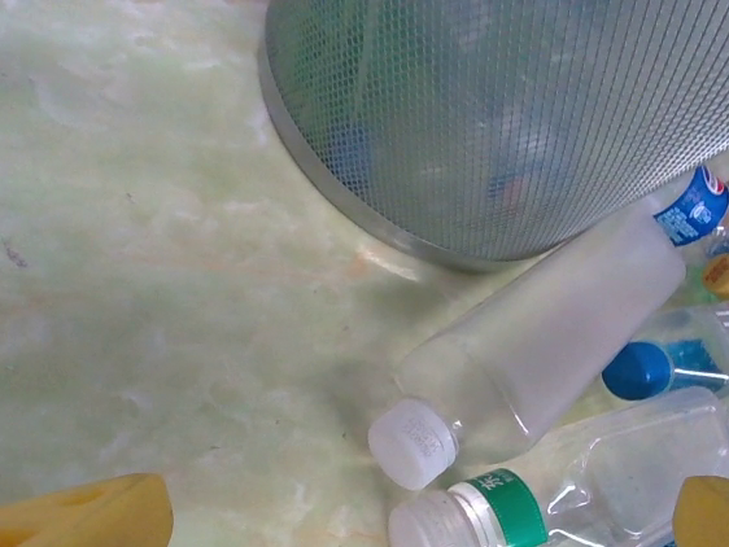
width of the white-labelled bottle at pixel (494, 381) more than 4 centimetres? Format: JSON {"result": true}
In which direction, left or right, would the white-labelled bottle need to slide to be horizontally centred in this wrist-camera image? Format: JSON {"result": "left"}
